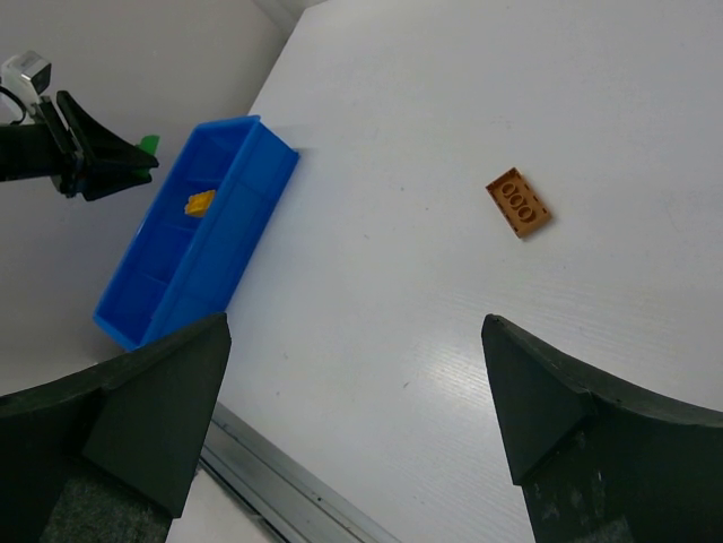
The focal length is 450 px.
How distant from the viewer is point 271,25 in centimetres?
90.7

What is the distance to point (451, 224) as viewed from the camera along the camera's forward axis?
1.403ft

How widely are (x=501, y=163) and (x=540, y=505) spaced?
1.210 feet

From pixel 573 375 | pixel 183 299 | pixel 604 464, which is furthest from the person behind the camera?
pixel 183 299

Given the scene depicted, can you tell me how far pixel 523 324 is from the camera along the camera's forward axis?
0.344 meters

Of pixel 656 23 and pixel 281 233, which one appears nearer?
pixel 656 23

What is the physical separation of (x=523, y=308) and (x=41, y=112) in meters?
0.535

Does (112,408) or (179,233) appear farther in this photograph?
(179,233)

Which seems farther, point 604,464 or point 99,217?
point 99,217

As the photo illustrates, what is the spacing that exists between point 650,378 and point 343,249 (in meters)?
0.322

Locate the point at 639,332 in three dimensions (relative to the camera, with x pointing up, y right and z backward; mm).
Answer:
(-42, 179, -293)

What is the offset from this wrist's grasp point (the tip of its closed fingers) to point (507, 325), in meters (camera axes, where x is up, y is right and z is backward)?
(0.003, 0.046, 0.020)

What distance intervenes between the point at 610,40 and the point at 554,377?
0.432m

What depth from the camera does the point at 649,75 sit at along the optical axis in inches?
14.46

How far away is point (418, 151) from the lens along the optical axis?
0.500 metres

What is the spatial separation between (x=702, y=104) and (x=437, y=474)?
344 millimetres

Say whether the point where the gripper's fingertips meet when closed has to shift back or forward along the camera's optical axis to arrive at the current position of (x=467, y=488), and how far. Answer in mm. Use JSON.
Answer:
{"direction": "forward", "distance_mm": 169}

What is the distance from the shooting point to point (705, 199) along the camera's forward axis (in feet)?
0.991

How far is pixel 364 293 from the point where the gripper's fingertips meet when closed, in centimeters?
31.0

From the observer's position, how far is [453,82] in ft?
1.686

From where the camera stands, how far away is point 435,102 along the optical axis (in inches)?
20.39

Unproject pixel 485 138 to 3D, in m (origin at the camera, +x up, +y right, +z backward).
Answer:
(0.131, 0.115, -0.447)

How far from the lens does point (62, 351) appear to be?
0.724m

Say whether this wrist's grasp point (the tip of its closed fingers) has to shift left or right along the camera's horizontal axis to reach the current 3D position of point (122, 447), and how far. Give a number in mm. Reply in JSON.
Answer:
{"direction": "left", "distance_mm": 44}

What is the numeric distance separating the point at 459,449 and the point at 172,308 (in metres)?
0.386

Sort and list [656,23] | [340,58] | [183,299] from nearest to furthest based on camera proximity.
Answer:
[656,23] → [183,299] → [340,58]

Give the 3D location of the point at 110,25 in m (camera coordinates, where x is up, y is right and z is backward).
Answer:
(0.394, -0.424, -0.711)
